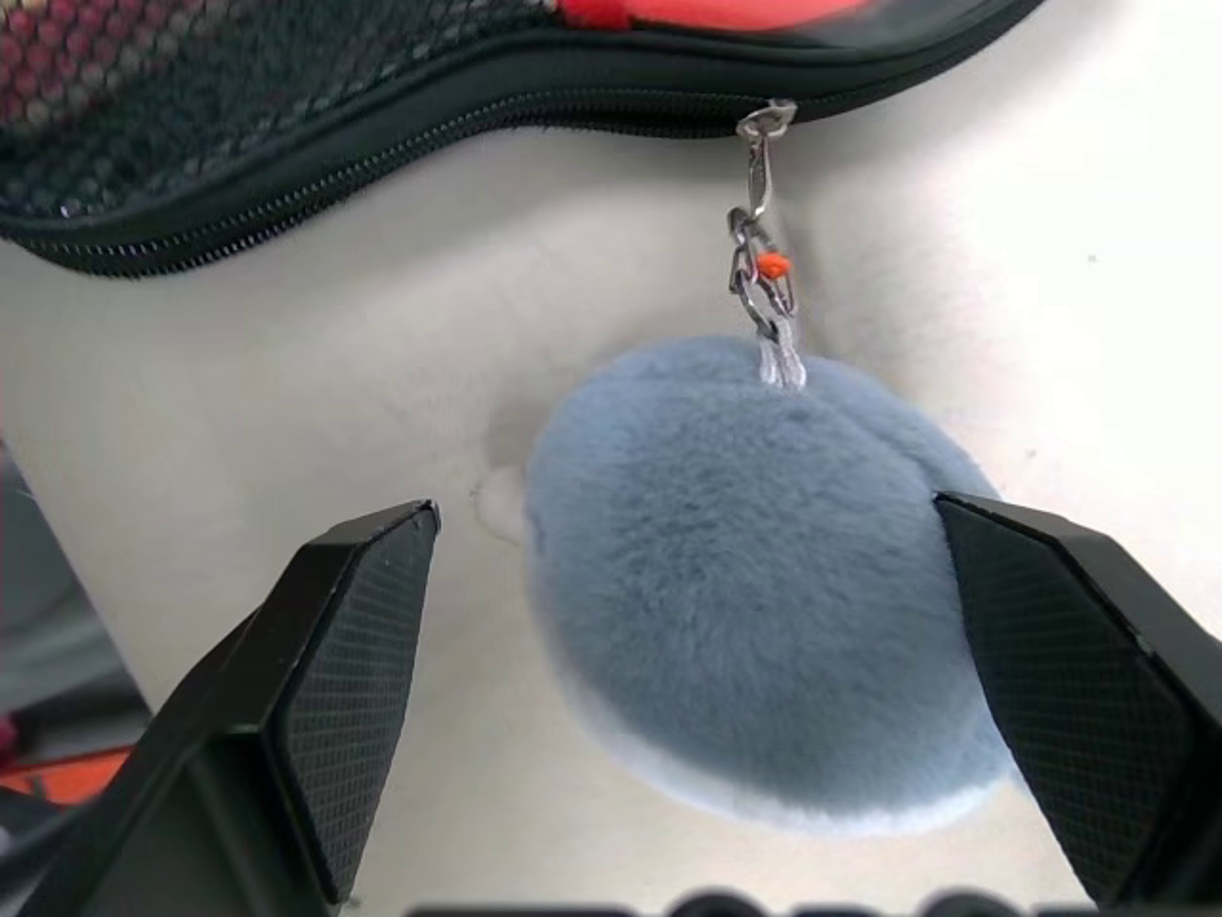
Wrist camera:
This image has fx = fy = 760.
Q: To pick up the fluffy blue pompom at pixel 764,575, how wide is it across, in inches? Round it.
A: 2 in
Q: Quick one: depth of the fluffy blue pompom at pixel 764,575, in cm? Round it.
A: 9 cm
